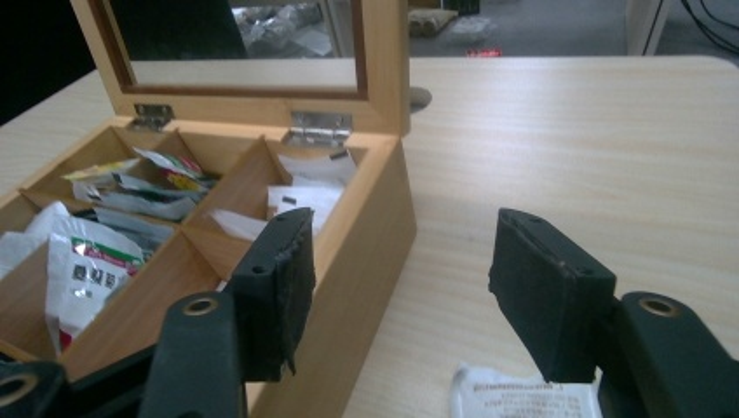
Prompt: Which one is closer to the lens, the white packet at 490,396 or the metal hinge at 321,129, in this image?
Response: white packet

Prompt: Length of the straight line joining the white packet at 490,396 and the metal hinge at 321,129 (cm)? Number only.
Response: 15.1

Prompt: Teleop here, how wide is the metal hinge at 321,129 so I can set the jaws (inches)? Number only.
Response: 0.7

